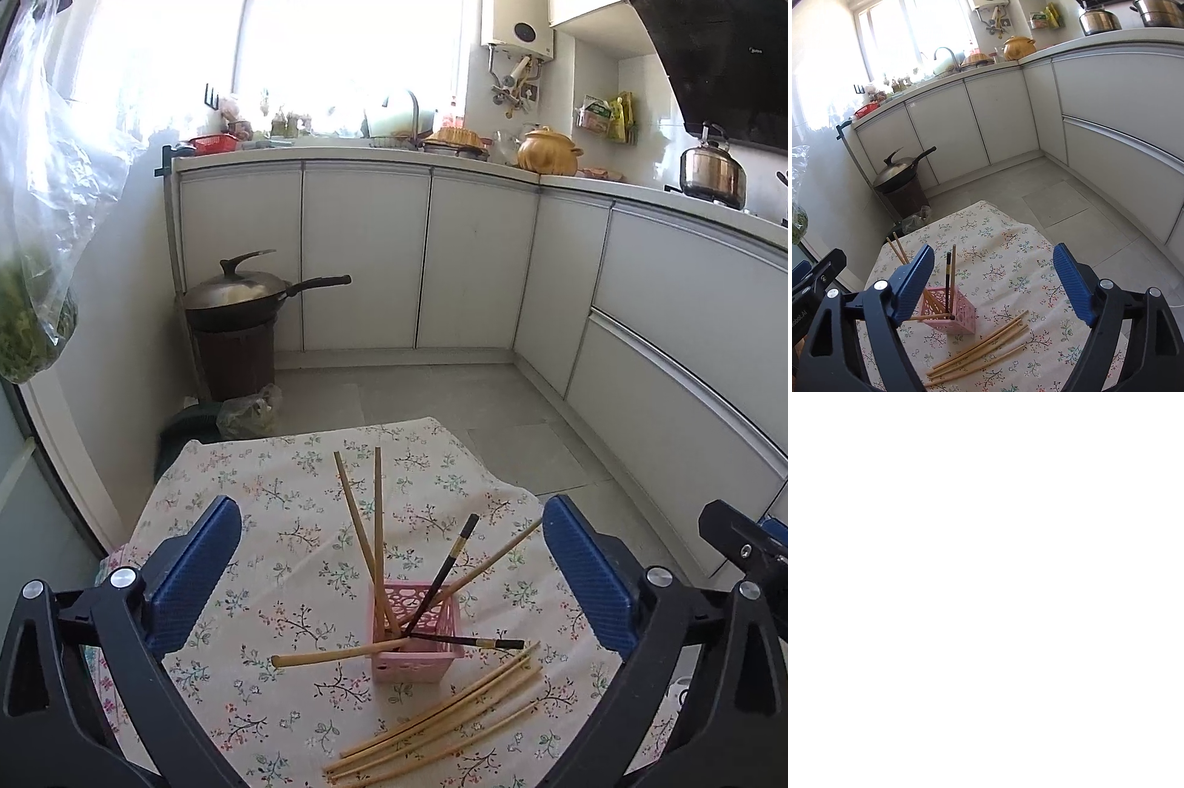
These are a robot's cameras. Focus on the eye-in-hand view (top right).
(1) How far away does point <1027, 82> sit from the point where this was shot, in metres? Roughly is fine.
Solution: 1.07 m
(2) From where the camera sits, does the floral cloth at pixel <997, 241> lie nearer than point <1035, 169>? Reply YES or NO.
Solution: YES
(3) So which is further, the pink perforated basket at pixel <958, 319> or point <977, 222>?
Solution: point <977, 222>
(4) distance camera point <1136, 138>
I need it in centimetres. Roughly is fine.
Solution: 45 cm
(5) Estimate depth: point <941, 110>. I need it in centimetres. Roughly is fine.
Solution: 108 cm
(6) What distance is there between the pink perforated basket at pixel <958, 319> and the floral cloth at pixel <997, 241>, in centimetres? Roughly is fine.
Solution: 26 cm
